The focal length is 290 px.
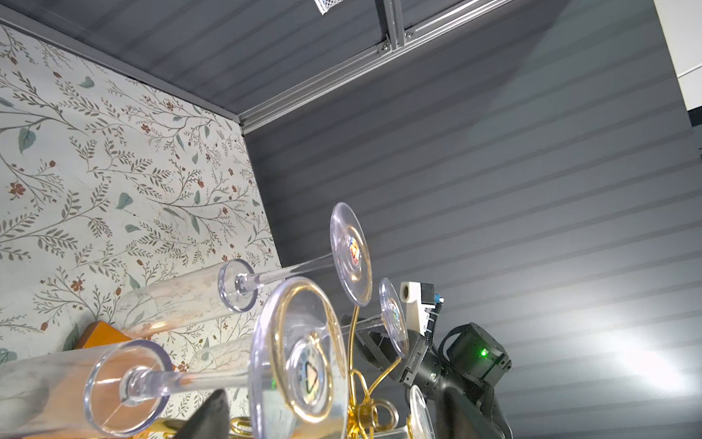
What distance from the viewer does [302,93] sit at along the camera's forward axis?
2.663ft

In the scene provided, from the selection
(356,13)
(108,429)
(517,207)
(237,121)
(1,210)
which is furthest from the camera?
(237,121)

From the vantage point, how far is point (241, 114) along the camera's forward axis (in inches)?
32.93

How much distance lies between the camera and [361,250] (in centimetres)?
23.1

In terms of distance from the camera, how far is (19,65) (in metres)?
0.34

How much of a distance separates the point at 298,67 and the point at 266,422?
0.76 meters

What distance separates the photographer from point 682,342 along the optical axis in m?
0.66

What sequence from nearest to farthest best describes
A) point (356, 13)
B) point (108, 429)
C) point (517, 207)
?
point (108, 429)
point (356, 13)
point (517, 207)

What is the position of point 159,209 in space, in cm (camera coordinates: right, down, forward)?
(-31.6, -1.5, 46.9)

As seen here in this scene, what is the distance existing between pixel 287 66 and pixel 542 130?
1.963 ft

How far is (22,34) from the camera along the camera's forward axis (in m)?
0.35

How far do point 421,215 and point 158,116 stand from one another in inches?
23.81

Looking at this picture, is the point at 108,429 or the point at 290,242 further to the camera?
the point at 290,242

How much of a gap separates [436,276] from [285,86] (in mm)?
608

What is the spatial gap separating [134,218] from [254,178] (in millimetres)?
379

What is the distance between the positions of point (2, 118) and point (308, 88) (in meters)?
0.60

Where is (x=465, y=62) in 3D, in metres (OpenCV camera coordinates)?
(0.266, -0.343, 0.731)

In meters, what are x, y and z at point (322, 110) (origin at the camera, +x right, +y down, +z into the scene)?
(-0.080, -0.275, 0.817)

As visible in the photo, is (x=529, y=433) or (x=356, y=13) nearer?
(x=356, y=13)

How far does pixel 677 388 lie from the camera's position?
662 mm

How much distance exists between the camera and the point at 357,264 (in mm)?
216

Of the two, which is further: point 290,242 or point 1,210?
point 290,242

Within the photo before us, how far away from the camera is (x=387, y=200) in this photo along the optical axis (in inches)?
30.87
